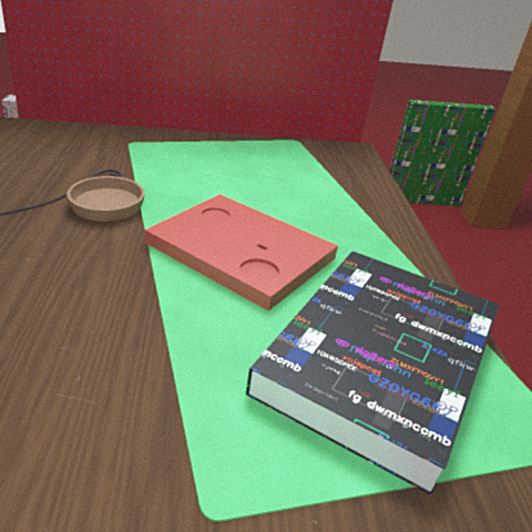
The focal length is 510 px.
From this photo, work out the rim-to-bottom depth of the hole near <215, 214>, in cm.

approx. 0.3 centimetres

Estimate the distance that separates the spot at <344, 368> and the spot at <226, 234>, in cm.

approx. 23.6 centimetres

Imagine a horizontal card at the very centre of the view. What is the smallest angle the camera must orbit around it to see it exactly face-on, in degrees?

approx. 56°

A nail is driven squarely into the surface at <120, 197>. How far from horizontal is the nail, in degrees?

approx. 90°

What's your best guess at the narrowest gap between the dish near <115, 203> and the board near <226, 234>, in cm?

approx. 5.3 centimetres

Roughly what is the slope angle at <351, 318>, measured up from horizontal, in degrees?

approx. 0°

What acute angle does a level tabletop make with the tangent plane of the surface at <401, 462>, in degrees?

approx. 90°

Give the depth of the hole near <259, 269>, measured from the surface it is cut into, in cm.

approx. 0.5 centimetres

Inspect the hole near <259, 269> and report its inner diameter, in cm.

approx. 4.2 centimetres

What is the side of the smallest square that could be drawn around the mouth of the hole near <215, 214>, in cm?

approx. 3.5 centimetres

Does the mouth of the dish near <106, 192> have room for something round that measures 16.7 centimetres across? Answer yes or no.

no

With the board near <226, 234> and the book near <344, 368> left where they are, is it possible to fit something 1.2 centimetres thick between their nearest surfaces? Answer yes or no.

yes

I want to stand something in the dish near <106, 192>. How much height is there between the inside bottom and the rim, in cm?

approx. 1.5 centimetres

